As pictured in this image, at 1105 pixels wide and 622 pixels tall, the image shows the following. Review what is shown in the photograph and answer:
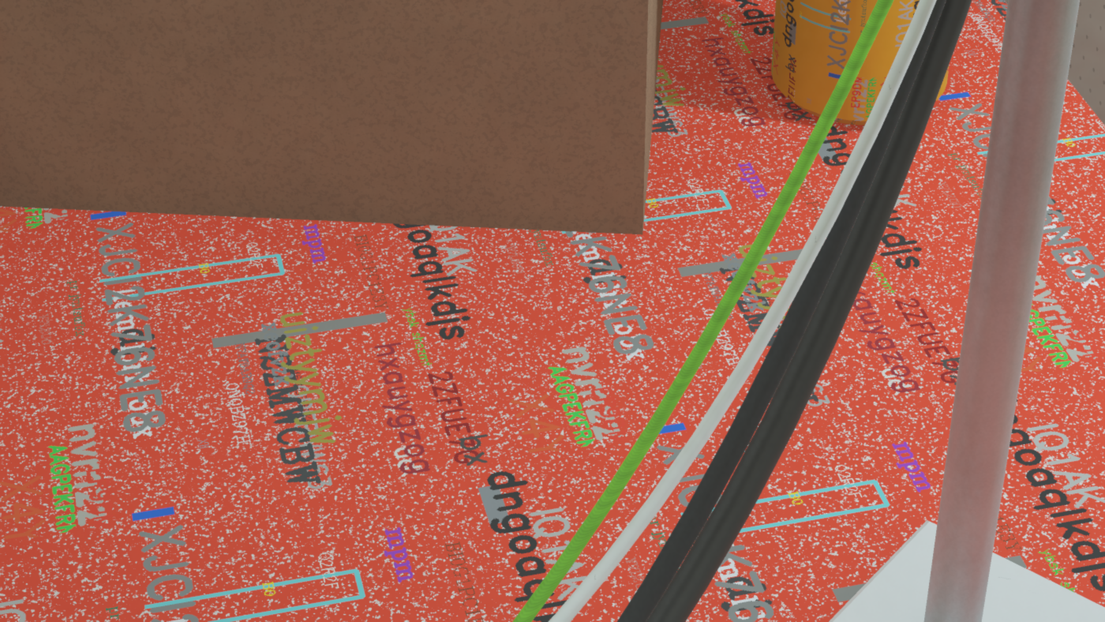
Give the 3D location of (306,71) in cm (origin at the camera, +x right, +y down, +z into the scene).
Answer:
(-9.7, -9.5, 89.0)

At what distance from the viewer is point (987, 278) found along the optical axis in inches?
24.46

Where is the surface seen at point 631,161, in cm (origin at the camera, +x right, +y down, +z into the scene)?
(3.2, -6.0, 90.4)

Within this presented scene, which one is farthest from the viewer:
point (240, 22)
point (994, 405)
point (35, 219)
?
point (35, 219)

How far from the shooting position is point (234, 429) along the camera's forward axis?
830 mm

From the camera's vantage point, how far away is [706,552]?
0.537 metres

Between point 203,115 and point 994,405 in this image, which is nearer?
point 994,405

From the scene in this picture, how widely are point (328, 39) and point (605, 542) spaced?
9.31 inches

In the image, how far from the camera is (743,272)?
1.630ft

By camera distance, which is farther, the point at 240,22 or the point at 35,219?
the point at 35,219

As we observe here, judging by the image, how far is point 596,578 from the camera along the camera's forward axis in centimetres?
49.6

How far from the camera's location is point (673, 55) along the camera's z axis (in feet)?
3.400

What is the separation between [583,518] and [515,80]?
0.191 metres

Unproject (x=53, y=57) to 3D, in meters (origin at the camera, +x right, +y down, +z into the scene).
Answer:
(-0.199, -0.101, 0.896)

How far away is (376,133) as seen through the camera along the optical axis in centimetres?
90.6

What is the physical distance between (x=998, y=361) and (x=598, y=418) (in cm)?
22.7

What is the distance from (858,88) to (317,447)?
0.302 metres

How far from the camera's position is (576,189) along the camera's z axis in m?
0.914

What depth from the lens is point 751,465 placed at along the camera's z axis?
1.772 ft

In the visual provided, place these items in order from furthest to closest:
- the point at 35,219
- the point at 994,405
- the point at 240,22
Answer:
the point at 35,219, the point at 240,22, the point at 994,405

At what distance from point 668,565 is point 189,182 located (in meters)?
0.457

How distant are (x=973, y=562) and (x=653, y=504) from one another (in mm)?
211
